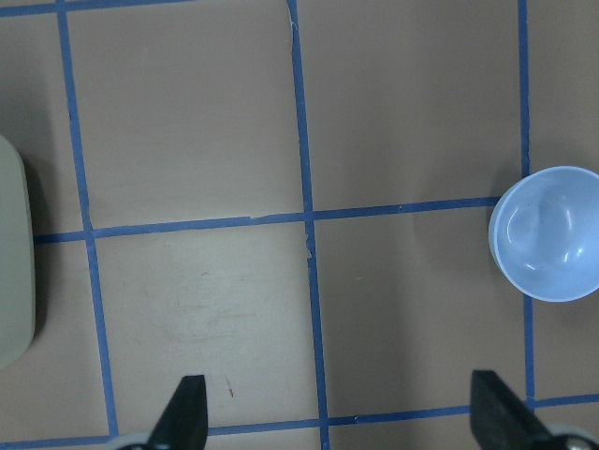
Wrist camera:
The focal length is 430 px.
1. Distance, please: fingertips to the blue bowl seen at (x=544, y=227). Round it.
Something like 41 centimetres.
